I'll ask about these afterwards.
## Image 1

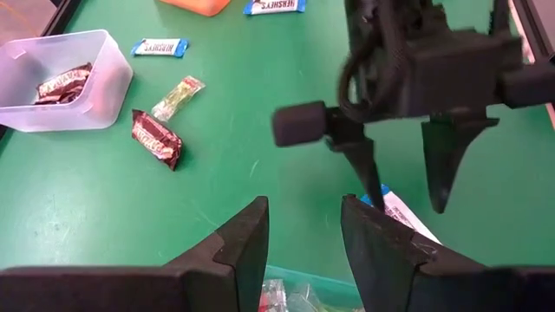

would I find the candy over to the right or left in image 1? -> Left
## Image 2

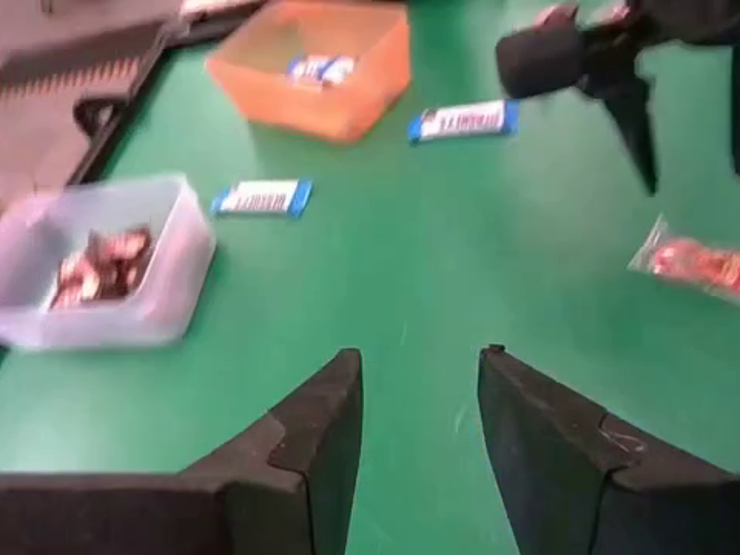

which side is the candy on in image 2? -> Right
